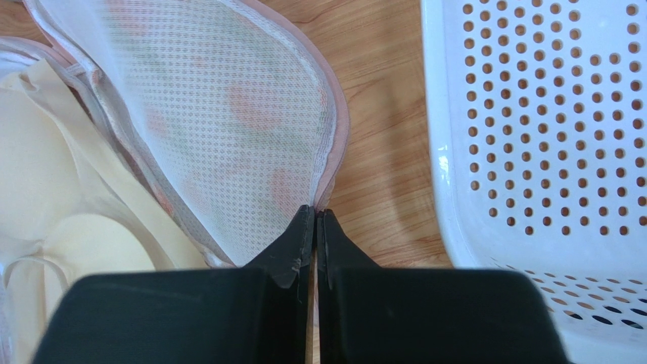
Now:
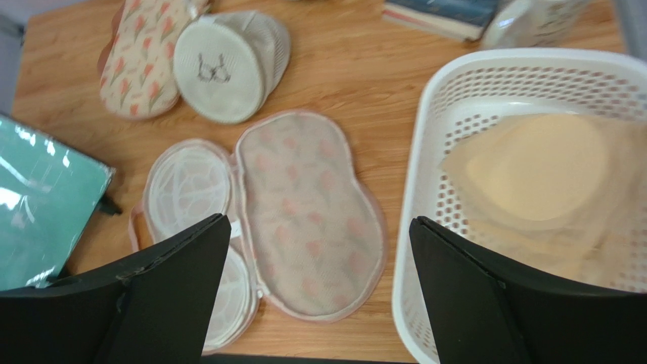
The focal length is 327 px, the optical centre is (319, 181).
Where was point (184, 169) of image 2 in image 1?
out of view
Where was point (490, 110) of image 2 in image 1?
out of view
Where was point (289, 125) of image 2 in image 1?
out of view
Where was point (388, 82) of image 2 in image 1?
out of view
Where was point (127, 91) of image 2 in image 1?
out of view
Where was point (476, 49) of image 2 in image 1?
out of view
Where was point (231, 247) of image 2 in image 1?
[116, 227]
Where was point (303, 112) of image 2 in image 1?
out of view
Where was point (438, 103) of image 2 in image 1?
out of view
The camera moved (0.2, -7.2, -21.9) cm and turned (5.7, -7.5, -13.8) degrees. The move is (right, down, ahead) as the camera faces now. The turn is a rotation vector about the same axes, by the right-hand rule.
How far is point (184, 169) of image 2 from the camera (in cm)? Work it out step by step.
Same point in image 1: out of view, so can't triangulate
Depth ≈ 52.7 cm
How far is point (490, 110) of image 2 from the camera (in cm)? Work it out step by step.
Same point in image 1: out of view, so can't triangulate
Depth ≈ 43.2 cm
